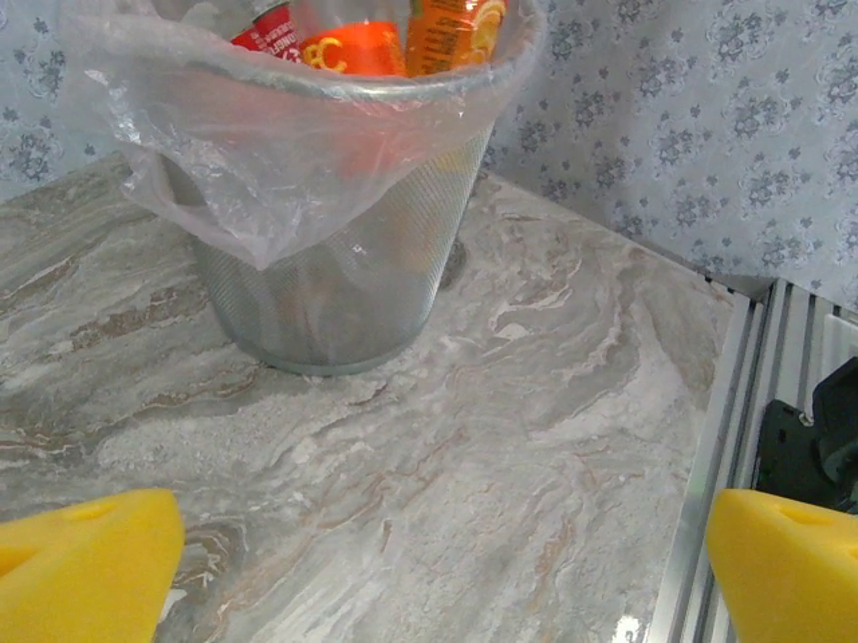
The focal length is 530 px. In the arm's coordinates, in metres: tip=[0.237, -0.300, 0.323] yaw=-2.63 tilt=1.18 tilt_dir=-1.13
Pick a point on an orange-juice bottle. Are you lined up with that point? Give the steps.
Orange-juice bottle: at (451, 32)
Going straight down, the gripper lands: below the image
Offset right in the image ≈ 0.011 m
Offset up in the image ≈ 0.309 m
Image right, in the arm's axes = (cos(yaw), sin(yaw)) = (cos(-2.63), sin(-2.63)) = (-0.872, -0.490)
Image up, in the arm's axes = (-sin(yaw), cos(yaw)) = (0.490, -0.872)
Move = offset right * image right + offset up * image up = 0.011 * (-0.872, -0.490) + 0.309 * (0.490, -0.872) = (0.142, -0.275) m
Target = tip + move = (0.237, -0.300) + (0.142, -0.275) = (0.379, -0.575) m
Length of the move = sqrt(0.142^2 + (-0.275)^2) = 0.309 m
Lined up (within 0.02 m)? 0.309 >= 0.02, so no
